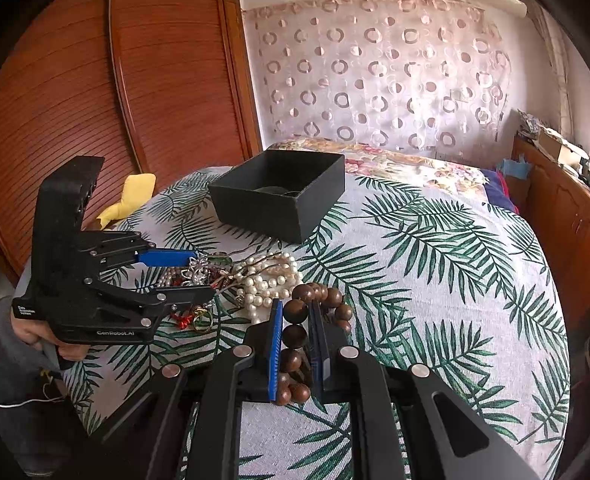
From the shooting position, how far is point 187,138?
975mm

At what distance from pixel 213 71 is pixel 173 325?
1313 millimetres

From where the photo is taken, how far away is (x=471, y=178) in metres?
0.929

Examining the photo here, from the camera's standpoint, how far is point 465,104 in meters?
1.250

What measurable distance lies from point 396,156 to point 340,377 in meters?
1.365

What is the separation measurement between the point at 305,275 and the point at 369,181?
0.679ft

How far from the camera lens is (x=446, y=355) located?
12.4 cm

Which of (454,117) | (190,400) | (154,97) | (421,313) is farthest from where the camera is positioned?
(454,117)

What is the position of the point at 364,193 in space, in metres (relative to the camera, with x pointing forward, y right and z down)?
(0.309, 0.097, -0.065)

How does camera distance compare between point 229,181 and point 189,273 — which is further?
point 229,181

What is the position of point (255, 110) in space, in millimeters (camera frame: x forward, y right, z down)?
(2103, -401, -1343)

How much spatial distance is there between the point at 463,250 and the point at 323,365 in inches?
8.54

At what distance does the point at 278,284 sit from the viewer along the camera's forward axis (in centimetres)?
19.7

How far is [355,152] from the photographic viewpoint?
1271 mm

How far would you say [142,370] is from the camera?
0.140m

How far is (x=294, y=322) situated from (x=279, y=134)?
7.852ft

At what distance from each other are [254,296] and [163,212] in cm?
28.2

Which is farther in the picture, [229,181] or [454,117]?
[454,117]

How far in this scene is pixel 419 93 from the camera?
1413 mm

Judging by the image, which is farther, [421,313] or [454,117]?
[454,117]

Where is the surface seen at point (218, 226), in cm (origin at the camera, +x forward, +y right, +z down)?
(29.3, -10.1, -1.9)

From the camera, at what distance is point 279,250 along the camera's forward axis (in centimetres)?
23.9

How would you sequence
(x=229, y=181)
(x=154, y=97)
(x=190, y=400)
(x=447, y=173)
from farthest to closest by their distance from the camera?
(x=447, y=173) → (x=154, y=97) → (x=229, y=181) → (x=190, y=400)
